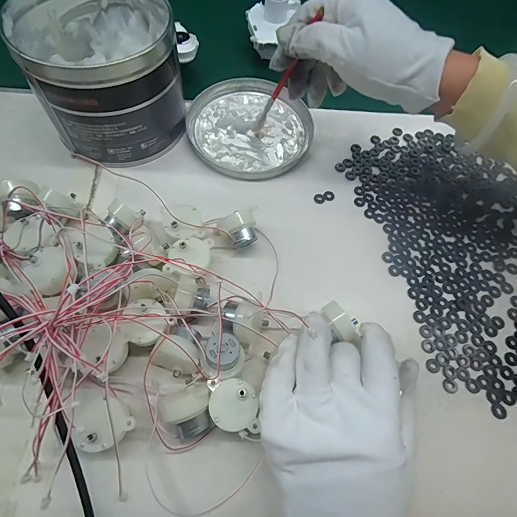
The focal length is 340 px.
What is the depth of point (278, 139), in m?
0.353
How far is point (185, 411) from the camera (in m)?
0.221
